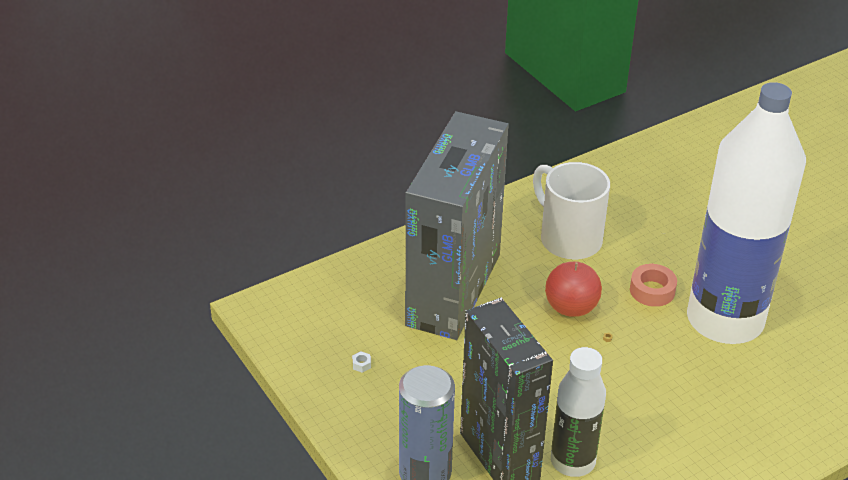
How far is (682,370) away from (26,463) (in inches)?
48.20

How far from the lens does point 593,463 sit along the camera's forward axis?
4.447 feet

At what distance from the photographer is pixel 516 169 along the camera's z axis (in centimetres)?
282.2

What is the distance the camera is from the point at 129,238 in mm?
2644

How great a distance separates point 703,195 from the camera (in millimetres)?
1693

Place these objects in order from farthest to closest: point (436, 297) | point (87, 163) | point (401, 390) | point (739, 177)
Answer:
1. point (87, 163)
2. point (436, 297)
3. point (739, 177)
4. point (401, 390)

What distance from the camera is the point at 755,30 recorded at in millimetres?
3237

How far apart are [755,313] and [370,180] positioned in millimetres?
1414

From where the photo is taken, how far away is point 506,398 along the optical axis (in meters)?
1.253

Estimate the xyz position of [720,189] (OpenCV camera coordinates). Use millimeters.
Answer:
(306, -52, 1386)

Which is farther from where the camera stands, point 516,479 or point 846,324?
point 846,324

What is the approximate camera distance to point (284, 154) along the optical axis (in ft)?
9.354

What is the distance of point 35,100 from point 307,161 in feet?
2.141

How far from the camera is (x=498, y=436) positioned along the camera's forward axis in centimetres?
130.0

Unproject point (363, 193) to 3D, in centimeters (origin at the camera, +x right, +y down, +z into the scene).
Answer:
(-12.4, -9.5, 275.7)

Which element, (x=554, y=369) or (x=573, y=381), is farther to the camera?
(x=554, y=369)

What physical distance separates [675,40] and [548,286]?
6.010 ft
